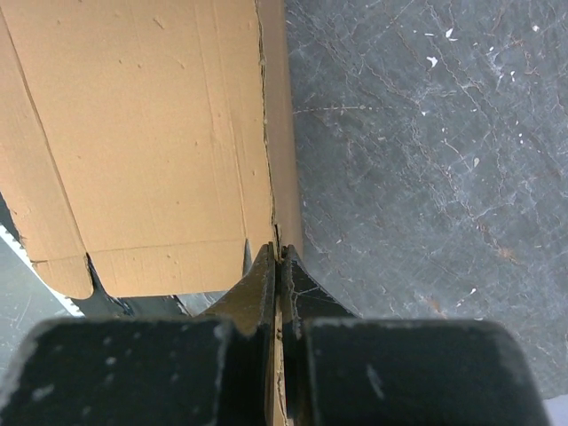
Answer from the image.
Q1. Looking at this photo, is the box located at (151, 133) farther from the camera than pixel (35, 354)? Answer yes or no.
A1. yes

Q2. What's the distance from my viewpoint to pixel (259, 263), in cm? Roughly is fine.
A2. 12 cm

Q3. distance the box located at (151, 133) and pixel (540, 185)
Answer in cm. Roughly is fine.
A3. 40 cm

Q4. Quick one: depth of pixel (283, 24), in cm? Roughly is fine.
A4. 30 cm

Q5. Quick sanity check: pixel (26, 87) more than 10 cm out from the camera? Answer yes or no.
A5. yes

